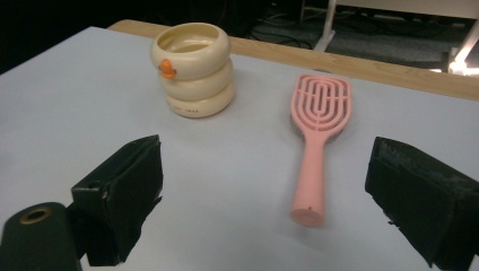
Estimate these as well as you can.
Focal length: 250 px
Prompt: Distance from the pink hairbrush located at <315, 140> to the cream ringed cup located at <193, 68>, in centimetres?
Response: Roughly 16.2 cm in a straight line.

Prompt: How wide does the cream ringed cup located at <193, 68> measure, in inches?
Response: It's about 3.6 in across.

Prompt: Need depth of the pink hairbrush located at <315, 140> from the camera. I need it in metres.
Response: Depth: 0.277 m.

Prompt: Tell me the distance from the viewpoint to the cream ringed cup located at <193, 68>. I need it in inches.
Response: Depth: 11.2 in.

